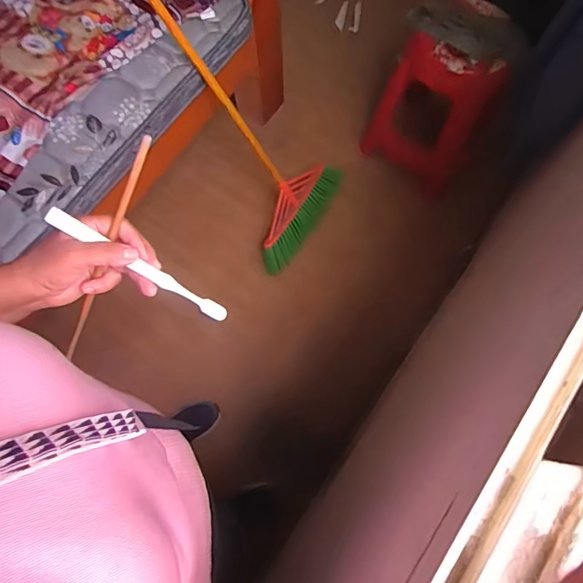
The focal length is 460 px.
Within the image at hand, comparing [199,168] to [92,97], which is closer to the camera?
[92,97]

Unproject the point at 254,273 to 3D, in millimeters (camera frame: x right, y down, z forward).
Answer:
(-119, -58, 1468)

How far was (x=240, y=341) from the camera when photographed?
149.1 centimetres

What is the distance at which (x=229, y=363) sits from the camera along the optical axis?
4.850 ft

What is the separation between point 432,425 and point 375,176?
0.80 m

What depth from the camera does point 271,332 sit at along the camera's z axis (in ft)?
4.85

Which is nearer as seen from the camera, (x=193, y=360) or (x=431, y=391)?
(x=431, y=391)

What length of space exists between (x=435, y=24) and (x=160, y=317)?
45.68 inches

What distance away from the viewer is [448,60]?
115.5cm

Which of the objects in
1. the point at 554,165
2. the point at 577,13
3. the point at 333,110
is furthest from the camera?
the point at 333,110

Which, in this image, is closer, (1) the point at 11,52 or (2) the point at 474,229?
(1) the point at 11,52

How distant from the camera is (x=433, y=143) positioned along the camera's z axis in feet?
4.79

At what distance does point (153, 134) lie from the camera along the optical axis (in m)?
1.05

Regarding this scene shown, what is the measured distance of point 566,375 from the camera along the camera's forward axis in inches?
14.54

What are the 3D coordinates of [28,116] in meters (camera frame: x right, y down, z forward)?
(-0.574, -0.381, 1.003)

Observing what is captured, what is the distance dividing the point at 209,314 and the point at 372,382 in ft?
3.50

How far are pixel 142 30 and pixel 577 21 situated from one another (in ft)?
3.58

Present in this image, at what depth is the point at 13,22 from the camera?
3.515ft

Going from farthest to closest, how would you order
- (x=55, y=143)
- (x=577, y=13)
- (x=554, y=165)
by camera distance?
(x=554, y=165) > (x=577, y=13) > (x=55, y=143)

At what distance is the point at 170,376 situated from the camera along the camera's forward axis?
4.844ft

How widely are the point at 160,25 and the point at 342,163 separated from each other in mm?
699

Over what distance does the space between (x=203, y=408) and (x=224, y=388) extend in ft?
0.60

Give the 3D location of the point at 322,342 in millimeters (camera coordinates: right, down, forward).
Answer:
(101, 166, 1491)
